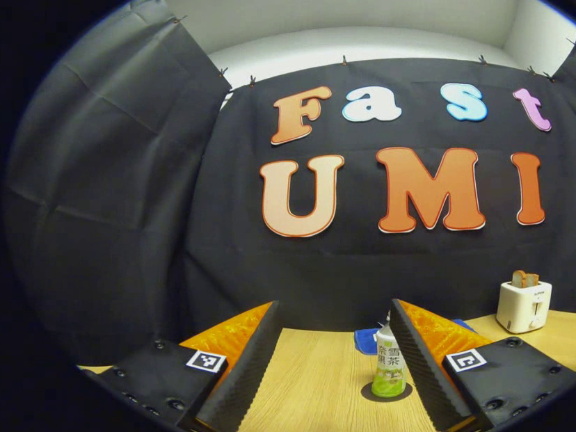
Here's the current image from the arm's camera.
**How far away from the viewer does the spot at (366, 245) sit?
A. 12.1 inches B. 5.9 inches C. 24.7 inches D. 2.9 inches**
C.

**The spot at (144, 204) and the spot at (452, 275): which of them is farther from the lens?
A. the spot at (452, 275) B. the spot at (144, 204)**
B.

**How far does the spot at (175, 113) lie from the point of view of this shot?
A. 31.5 inches B. 18.8 inches C. 52.9 inches D. 88.7 inches**
A.

**distance from camera to the spot at (259, 220)?
A. 30.8 inches B. 49.0 inches**
A.

**Can you tell how far the spot at (298, 153) is from the camera?
A. 81.1 inches B. 31.8 inches C. 129.4 inches D. 50.8 inches**
B.

**How far back from the lens is the spot at (392, 110)?
A. 12.6 inches B. 27.0 inches**
B.

**Please estimate how far the spot at (366, 245) lies from the spot at (144, 204).
A. 30.1 inches B. 115.4 inches C. 15.3 inches D. 58.9 inches**
A.

